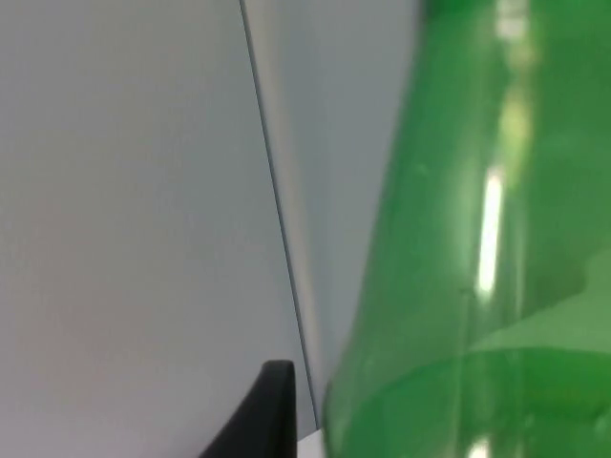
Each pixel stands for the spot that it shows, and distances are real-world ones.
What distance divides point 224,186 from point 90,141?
0.229 feet

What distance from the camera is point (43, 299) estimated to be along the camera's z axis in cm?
26.8

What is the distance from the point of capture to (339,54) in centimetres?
32.3

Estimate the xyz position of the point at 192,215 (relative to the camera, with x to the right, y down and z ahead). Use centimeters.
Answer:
(-6.0, -1.3, 29.8)

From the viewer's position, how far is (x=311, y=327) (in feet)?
1.178

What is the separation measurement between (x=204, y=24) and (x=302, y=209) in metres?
0.111

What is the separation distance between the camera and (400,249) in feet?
1.239

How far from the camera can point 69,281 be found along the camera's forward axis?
0.273 metres

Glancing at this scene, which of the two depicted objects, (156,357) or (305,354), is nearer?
(156,357)

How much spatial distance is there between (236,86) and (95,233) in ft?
0.325

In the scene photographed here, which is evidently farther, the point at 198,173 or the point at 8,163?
the point at 198,173

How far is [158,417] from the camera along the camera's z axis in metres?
0.315

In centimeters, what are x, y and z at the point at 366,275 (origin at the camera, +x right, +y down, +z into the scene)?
(3.6, 2.3, 37.4)

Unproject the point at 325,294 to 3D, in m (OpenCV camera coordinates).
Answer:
(0.010, 0.034, 0.359)

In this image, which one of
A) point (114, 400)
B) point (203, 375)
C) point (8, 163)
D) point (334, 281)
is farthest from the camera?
point (334, 281)

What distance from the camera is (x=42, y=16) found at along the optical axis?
0.241 m

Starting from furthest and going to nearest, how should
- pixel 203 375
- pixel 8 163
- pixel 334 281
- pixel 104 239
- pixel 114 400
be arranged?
pixel 334 281 → pixel 203 375 → pixel 114 400 → pixel 104 239 → pixel 8 163

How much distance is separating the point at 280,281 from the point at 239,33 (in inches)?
5.33

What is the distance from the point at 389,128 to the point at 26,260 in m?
0.212

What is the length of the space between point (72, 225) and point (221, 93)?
0.095 metres

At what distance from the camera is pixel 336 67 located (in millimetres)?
324

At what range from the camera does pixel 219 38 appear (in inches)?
11.19

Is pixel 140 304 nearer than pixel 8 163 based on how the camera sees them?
No
